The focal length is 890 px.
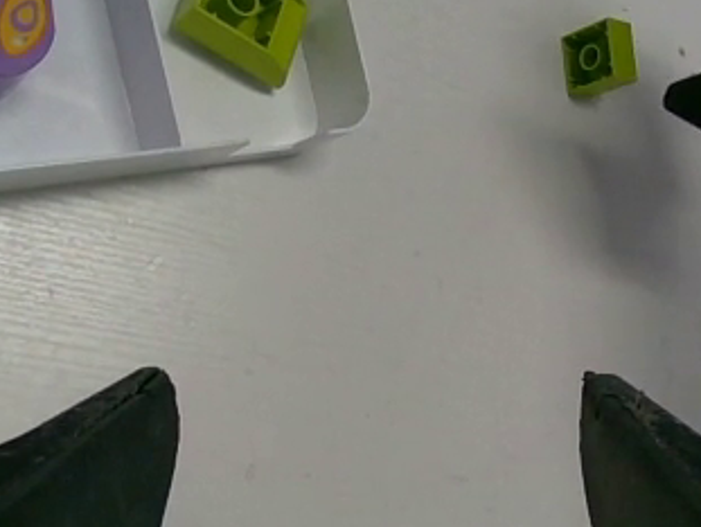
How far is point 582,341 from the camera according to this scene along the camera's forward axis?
44.6cm

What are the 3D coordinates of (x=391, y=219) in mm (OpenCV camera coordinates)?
(18, -19, 386)

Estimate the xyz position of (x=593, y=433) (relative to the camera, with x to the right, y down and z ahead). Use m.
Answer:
(0.038, 0.026, 0.133)

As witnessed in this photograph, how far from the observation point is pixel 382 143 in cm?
38.9

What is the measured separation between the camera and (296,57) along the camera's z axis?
0.365 metres

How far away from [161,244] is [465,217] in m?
0.150

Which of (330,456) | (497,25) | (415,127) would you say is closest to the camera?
(330,456)

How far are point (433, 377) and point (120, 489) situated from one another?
0.898 feet

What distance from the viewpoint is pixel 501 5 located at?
44.5 centimetres

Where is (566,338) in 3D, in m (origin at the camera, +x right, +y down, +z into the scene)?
(0.109, 0.038, 0.439)

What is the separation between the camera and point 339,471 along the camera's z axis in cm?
35.3

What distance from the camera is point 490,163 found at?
1.396 ft

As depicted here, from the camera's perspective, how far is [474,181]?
418mm

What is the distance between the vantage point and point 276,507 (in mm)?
335

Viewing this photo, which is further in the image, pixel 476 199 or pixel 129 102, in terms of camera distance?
pixel 476 199

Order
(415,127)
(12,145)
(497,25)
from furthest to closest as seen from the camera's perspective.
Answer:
(497,25), (415,127), (12,145)

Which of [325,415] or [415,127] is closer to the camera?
[325,415]

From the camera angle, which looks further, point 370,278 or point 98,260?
point 370,278

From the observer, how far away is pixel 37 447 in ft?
0.353

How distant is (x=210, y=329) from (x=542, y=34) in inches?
9.65

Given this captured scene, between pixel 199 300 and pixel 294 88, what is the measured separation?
0.316ft

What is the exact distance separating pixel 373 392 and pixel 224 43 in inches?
5.92

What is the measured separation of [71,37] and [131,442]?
22.2cm
